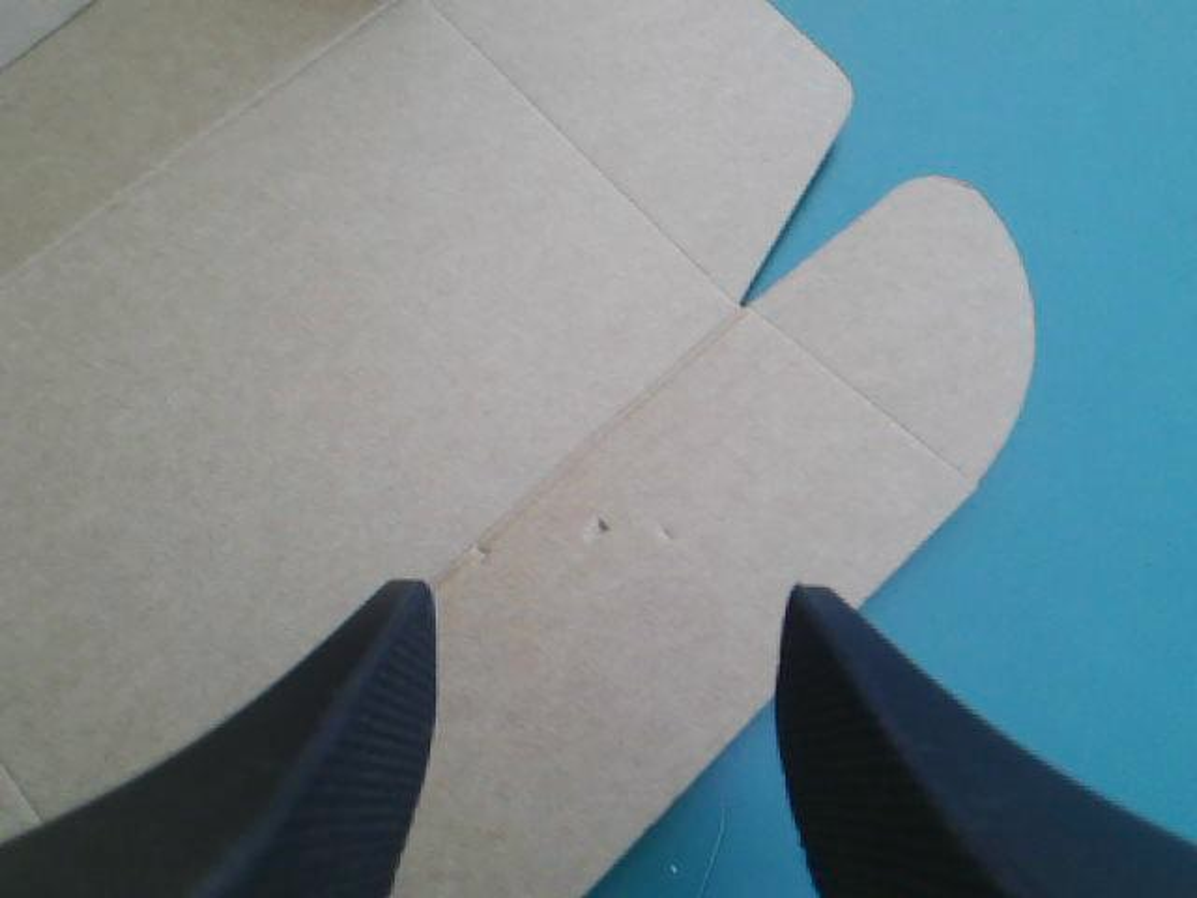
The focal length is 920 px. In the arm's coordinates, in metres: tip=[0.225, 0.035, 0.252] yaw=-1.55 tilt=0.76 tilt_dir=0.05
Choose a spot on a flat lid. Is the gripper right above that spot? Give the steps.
Flat lid: at (373, 375)
Where the gripper would land: (608, 731)
Error right in the image ≈ -0.082 m
Error up in the image ≈ 0.112 m
Image right, in the arm's axes = (cos(yaw), sin(yaw)) = (cos(-1.55), sin(-1.55)) = (0.021, -1.000)
Image up, in the arm's axes = (-sin(yaw), cos(yaw)) = (1.000, 0.021)
Move = error right × image right + error up × image up = -0.082 × (0.021, -1.000) + 0.112 × (1.000, 0.021) = (0.110, 0.084) m
Target = tip + move = (0.225, 0.035) + (0.110, 0.084) = (0.335, 0.119) m
Distance to move = √(0.110² + 0.084²) = 0.138 m
Lined up (within 0.02 m)? 0.138 ≥ 0.02, so no
